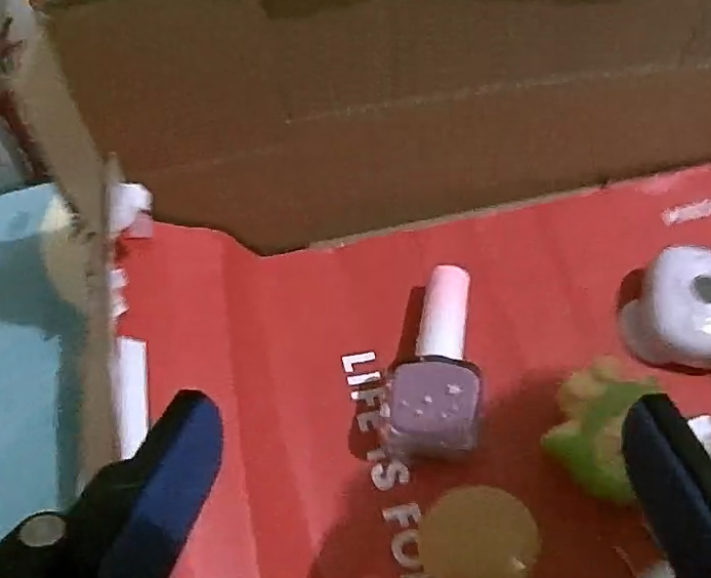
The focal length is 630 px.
Operator: i need the depth for the shallow cardboard box near column 425, row 64
Measure in inches.
Robot: 8.1 inches
Operator: does the point near column 594, row 422 exceed 3.1 inches in distance from the camera
Robot: yes
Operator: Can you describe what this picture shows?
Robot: A gripper reaches into a cardboard box with a red printed bottom that holds a bottle of nail polish, a round gold-brown disc, a green and tan item and a white object.
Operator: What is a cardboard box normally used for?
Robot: Storing or shipping things
Operator: Need depth of the spot at pixel column 237, row 257 from the camera. Measure in inches.
Robot: 9.8 inches
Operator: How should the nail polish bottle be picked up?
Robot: Gently, since it may be glass
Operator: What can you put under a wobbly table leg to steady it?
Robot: A folded piece of paper
Operator: depth of the lilac nail polish bottle near column 441, row 391
Measure in inches.
Robot: 8.2 inches
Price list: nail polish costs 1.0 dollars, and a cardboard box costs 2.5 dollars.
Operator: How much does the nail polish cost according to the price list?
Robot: 1.0 dollars
